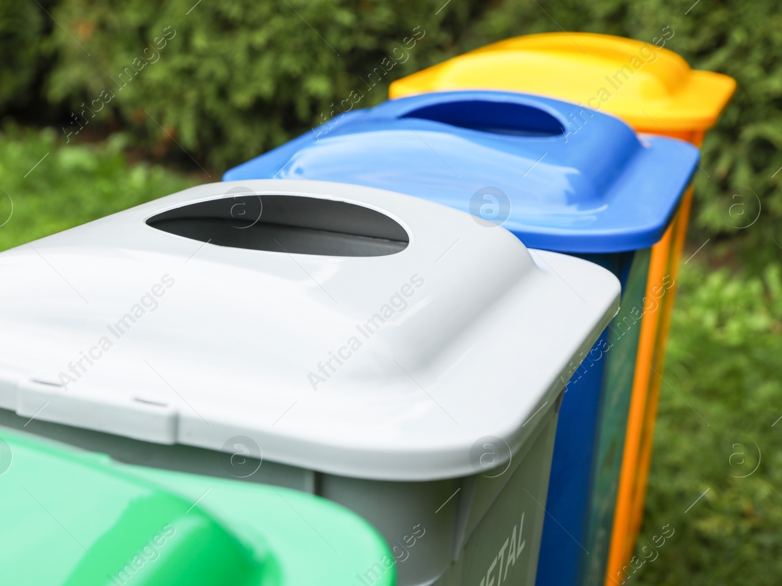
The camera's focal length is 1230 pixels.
Operator: I need to know which is nearer the camera, the blue bin lid at (x=503, y=166) or the recycling bin at (x=645, y=109).
Robot: blue bin lid
Operator: Let me know the length of the blue bin lid at (x=503, y=166). Use cm. Digits only.
Robot: 40.1
